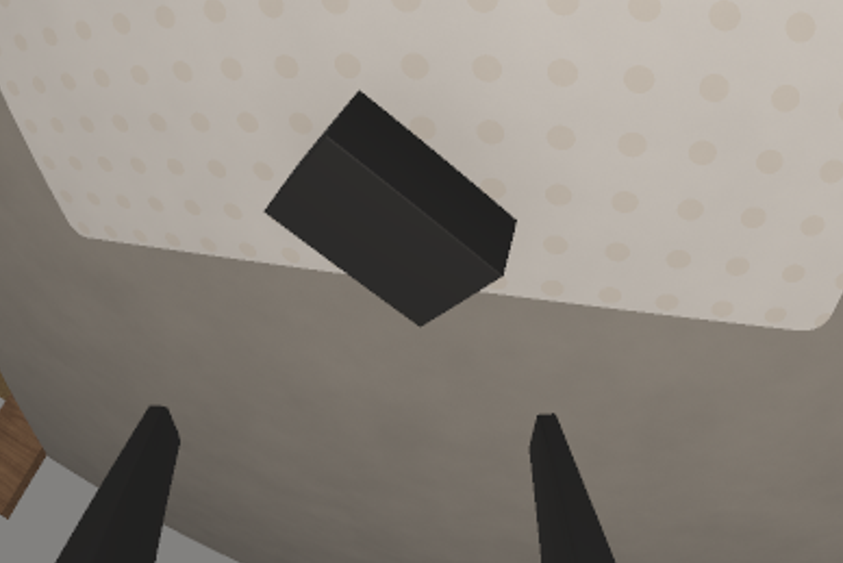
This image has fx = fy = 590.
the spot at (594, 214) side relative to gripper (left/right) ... Right
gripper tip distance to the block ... 8.0 cm
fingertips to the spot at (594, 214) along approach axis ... 9.1 cm
